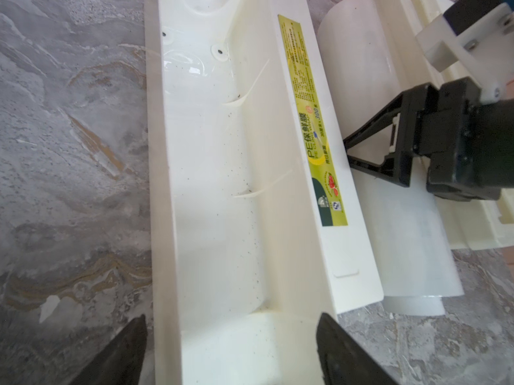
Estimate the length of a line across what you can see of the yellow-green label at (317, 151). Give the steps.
Real span ≈ 18.7 cm
Edge pixels: (286, 18), (335, 225)
Apparent span = sqrt((335 - 286)^2 + (225 - 18)^2) = 213 px
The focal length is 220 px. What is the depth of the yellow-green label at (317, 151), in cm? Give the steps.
Distance from the camera = focal length * real span / apparent span = 220 * 18.7 / 213 = 19.3 cm
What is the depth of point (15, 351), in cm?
10.7
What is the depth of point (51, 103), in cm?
14.4
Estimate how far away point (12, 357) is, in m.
0.11
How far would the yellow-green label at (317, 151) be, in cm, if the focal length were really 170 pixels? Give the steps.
Distance from the camera = focal length * real span / apparent span = 170 * 18.7 / 213 = 14.9 cm
